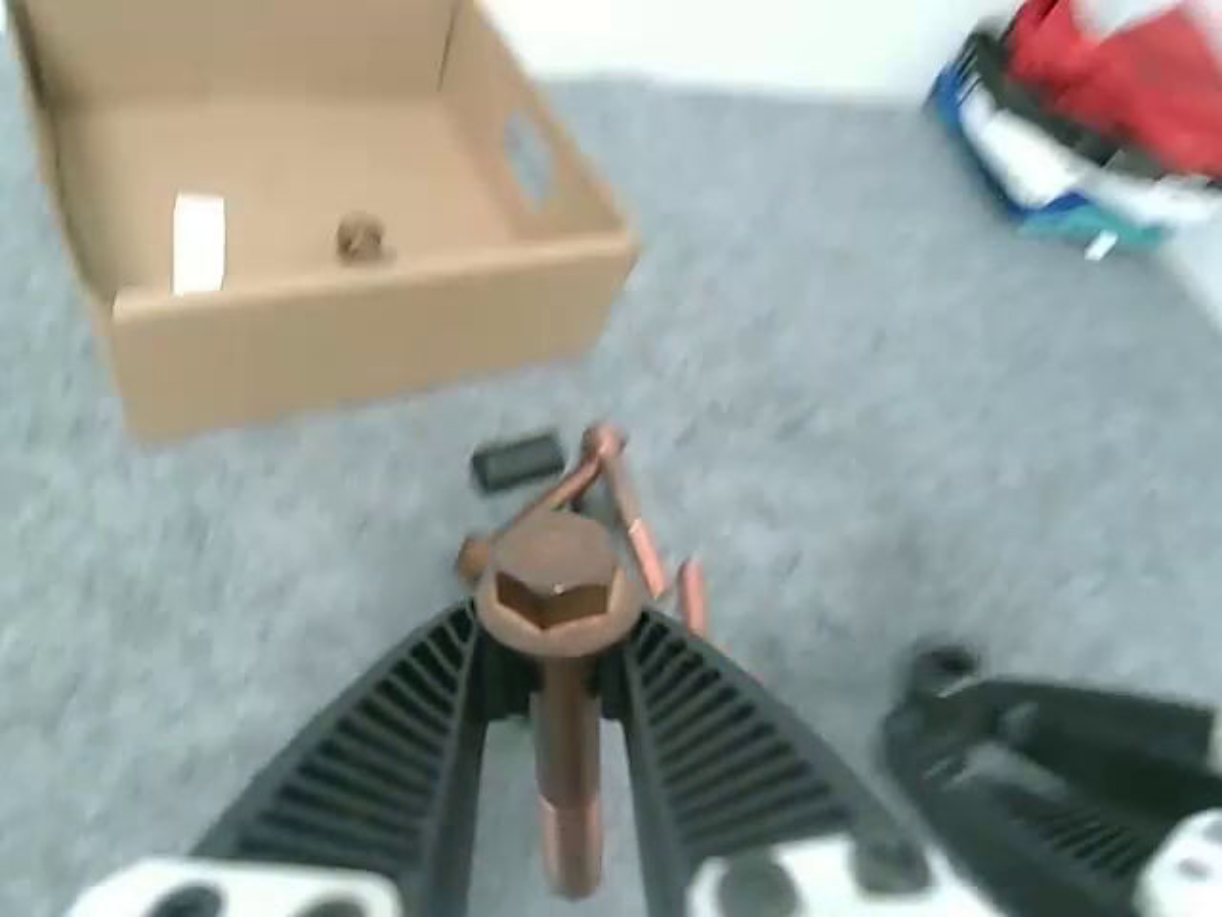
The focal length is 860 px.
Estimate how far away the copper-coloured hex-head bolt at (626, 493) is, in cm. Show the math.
Physical size ≈ 7.0 cm
Endpoints: (594, 426), (668, 581)
Apparent size = √((668 − 594)² + (581 − 426)²) = 172 px
Distance from the camera = focal length × physical size ÷ apparent size = 860 × 7.0 ÷ 172 = 35.0 cm
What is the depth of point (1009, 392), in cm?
49.2
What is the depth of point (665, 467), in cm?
37.5
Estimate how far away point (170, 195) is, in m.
0.36
